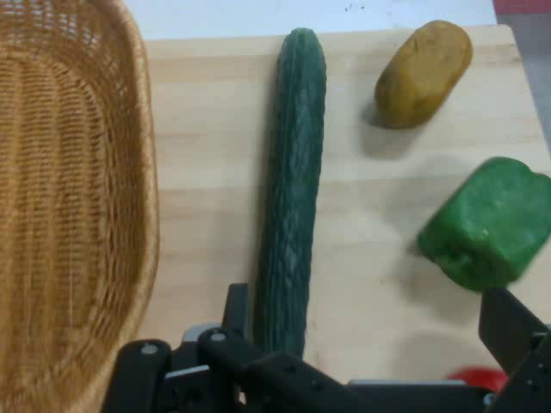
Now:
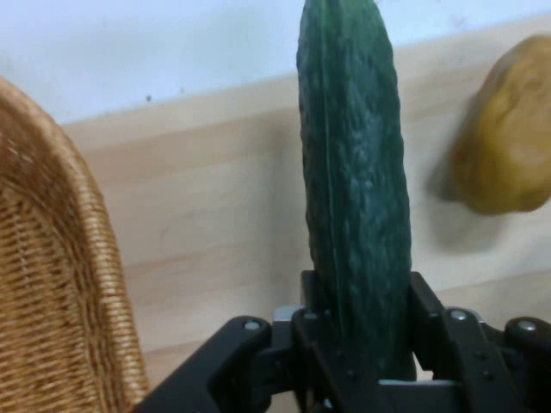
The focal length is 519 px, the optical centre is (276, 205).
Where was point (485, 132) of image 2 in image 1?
[397, 63]
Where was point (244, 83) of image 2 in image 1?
[248, 35]
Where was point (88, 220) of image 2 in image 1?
[137, 59]
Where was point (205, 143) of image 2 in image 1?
[214, 67]
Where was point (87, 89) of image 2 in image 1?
[139, 23]
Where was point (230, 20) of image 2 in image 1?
out of view
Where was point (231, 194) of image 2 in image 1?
[226, 101]
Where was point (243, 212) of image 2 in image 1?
[233, 113]
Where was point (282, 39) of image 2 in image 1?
[280, 14]
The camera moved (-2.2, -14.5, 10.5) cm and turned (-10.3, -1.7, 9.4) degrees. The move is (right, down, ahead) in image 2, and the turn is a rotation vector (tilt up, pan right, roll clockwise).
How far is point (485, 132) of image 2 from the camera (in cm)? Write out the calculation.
In image 1: (397, 63)
Lens distortion: small
With the camera's turn undone = (397, 63) rotated by (10.3, 1.7, -9.4) degrees = (388, -66)
Disparity in y = -66 - 132 = -198 px
Pixels from centre = -66 - 205 = -271 px
Depth = (focal length × move down - pixels from centre × move ahead) / disparity = (519 × (-14.5) - (-271) × 10.5) / (-198) = (-7525.5 - (-2845.5)) / (-198) = -4680 / (-198) = 23.6 cm
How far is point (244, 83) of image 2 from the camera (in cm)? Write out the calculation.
In image 1: (248, 35)
Lens distortion: small
With the camera's turn undone = (248, 35) rotated by (10.3, 1.7, -9.4) degrees = (224, -69)
Disparity in y = -69 - 83 = -152 px
Pixels from centre = -69 - 205 = -274 px
Depth = (focal length × move down - pixels from centre × move ahead) / disparity = (519 × (-14.5) - (-274) × 10.5) / (-152) = (-7525.5 - (-2877)) / (-152) = -4648.5 / (-152) = 30.6 cm
